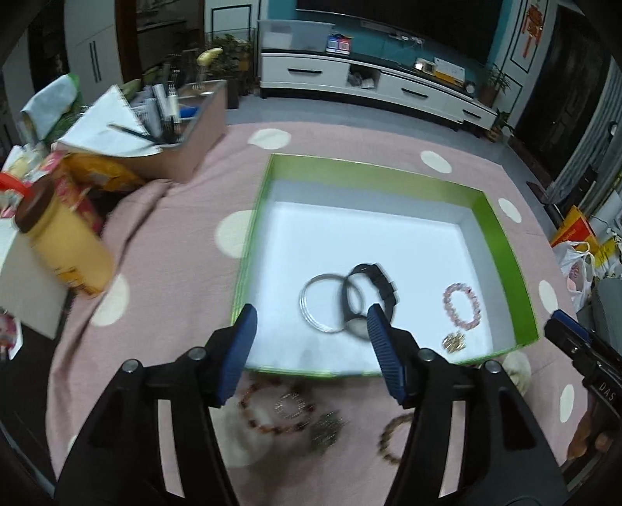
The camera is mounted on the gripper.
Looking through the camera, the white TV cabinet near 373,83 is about 1446 mm away.
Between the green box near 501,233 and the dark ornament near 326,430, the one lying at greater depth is the green box.
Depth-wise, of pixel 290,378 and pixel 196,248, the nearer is pixel 290,378.
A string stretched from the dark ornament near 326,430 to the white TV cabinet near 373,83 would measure 1939 mm.
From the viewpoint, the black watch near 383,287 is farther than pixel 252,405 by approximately 64 mm.
